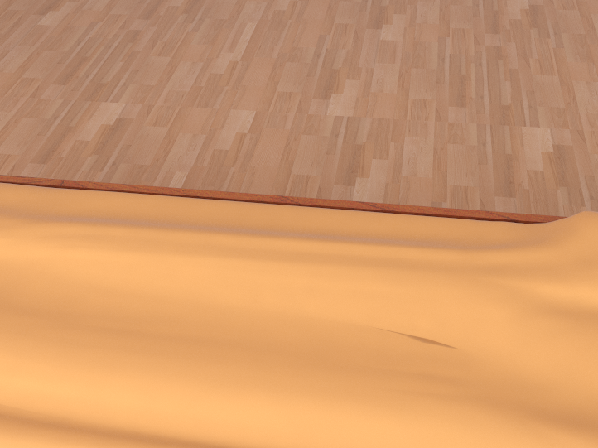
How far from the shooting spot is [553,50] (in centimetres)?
217

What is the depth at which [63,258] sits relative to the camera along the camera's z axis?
42.4 inches

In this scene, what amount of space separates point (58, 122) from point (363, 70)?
0.86 m

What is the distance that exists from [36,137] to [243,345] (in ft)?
4.00

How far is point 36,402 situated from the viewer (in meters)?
0.88

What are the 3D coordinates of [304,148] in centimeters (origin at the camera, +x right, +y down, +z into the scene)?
(1, -19, 184)

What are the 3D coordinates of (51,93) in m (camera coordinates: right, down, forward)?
(-0.70, -0.37, 2.09)

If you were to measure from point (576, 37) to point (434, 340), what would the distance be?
5.30 ft

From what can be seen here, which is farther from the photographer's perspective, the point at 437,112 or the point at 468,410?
the point at 437,112

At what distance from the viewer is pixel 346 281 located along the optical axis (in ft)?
3.32

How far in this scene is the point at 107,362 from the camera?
909 mm

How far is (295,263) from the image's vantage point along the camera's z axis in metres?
1.04

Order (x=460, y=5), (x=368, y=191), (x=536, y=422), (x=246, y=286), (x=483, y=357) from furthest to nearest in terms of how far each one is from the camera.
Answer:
(x=460, y=5) → (x=368, y=191) → (x=246, y=286) → (x=483, y=357) → (x=536, y=422)

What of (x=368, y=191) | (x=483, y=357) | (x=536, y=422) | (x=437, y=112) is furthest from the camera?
(x=437, y=112)

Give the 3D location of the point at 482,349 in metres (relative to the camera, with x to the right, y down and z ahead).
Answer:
(0.23, 0.16, 0.93)

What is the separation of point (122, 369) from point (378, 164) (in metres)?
1.02

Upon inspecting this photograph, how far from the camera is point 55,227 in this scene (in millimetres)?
1120

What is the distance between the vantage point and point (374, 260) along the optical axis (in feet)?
3.42

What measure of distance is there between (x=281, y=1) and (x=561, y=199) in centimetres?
128

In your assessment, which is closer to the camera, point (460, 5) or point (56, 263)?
point (56, 263)

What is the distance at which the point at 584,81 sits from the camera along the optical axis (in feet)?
6.67

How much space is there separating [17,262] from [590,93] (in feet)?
5.11

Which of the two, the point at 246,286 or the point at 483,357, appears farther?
the point at 246,286
